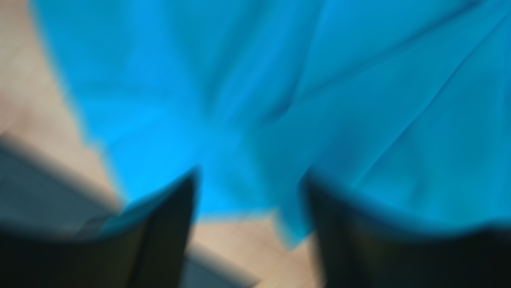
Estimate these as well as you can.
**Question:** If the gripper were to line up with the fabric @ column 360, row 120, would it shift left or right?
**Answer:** right

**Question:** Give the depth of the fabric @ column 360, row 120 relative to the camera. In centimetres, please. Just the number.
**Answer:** 15.4

